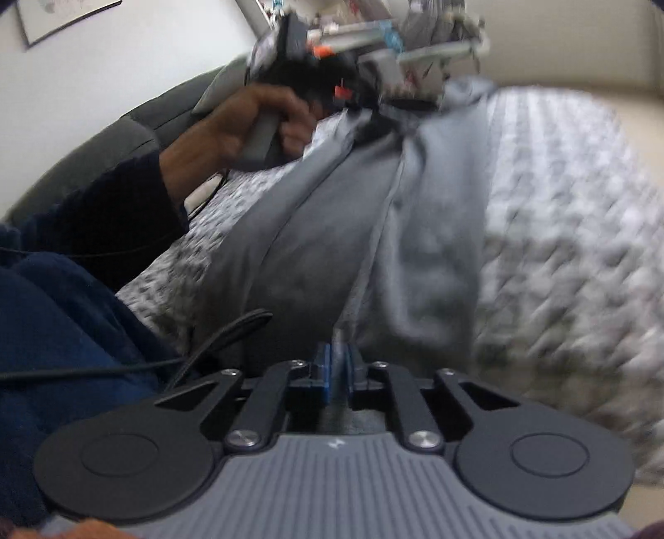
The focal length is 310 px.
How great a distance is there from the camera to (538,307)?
0.430 feet

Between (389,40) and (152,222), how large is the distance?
207.8cm

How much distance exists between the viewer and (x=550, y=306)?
128 mm

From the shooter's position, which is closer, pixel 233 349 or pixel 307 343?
pixel 307 343

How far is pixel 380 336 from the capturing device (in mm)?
180

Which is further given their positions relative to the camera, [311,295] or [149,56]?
[149,56]

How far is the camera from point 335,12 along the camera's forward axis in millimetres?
1599

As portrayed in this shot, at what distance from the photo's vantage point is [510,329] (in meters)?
0.135

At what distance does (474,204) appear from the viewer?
0.195 meters

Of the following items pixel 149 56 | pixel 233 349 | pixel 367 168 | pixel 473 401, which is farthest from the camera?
pixel 149 56

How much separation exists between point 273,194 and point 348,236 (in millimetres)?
194

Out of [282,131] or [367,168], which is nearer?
[282,131]

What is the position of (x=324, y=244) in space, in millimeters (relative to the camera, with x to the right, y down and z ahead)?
(-7, -24, 244)

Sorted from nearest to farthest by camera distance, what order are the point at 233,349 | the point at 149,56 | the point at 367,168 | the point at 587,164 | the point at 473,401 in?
the point at 473,401
the point at 587,164
the point at 233,349
the point at 367,168
the point at 149,56

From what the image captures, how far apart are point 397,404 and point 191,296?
0.326 m

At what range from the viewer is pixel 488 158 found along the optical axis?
233mm

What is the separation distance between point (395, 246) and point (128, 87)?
4.579 feet

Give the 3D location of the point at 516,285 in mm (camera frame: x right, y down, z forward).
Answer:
(98, 5, 144)

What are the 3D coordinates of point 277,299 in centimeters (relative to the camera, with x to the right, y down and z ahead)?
(-4.5, 1.9, 24.2)

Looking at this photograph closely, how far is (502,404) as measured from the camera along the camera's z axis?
0.068 meters

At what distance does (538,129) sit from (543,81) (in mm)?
2232

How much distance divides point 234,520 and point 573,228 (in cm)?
20.3

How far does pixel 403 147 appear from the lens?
32.1 centimetres
